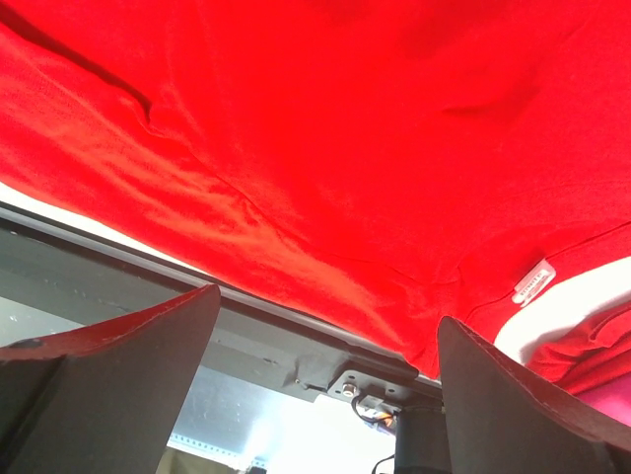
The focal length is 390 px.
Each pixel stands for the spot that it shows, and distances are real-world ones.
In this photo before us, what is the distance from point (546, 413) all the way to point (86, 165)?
0.809 feet

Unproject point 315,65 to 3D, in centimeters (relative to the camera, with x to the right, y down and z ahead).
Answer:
(0.0, -7.7, 16.7)

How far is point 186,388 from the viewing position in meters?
0.12

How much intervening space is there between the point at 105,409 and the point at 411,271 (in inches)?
8.42

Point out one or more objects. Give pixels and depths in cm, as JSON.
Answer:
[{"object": "red fabric", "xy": [344, 148], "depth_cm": 19.7}, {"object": "white label", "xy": [532, 281], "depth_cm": 24.9}]

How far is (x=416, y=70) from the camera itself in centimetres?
16.2

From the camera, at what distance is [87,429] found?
0.07 meters

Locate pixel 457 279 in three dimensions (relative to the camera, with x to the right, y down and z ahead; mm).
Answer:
(98, 26, 265)

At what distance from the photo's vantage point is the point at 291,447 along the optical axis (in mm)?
605

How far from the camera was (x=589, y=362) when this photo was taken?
0.27 meters

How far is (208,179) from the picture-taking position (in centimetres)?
21.9

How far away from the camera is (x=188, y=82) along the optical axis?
0.18 meters

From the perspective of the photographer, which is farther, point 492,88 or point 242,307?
point 242,307

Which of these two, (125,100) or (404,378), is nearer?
(125,100)

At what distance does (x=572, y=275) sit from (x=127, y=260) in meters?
0.31

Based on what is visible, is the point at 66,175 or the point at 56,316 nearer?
the point at 66,175

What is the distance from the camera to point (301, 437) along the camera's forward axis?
1.859 ft

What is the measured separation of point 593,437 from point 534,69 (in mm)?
153
